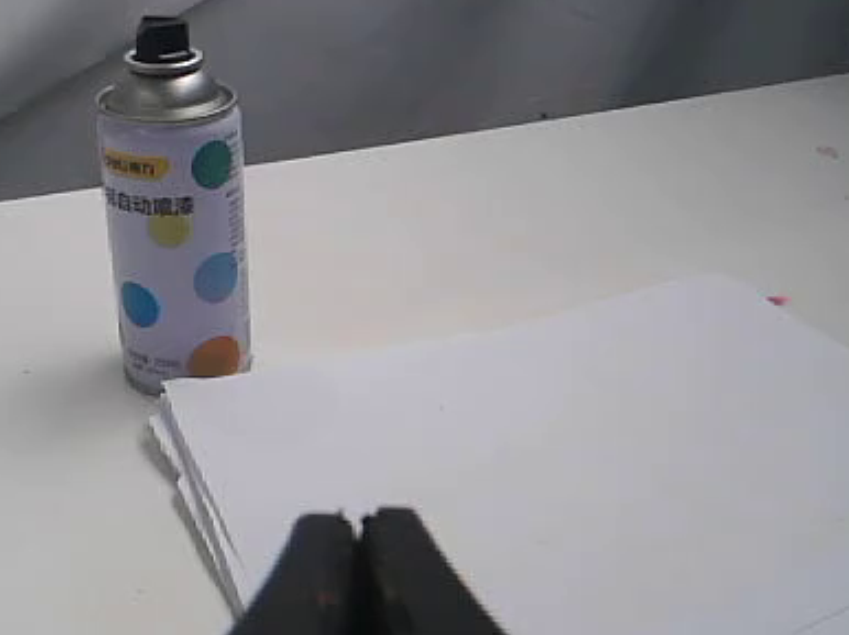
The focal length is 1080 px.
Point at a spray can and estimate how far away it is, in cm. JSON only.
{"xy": [174, 218], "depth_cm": 44.5}
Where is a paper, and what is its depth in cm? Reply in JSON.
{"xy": [616, 482], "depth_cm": 42.4}
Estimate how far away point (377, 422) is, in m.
0.459
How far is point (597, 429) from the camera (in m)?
0.456
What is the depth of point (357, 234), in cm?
64.8
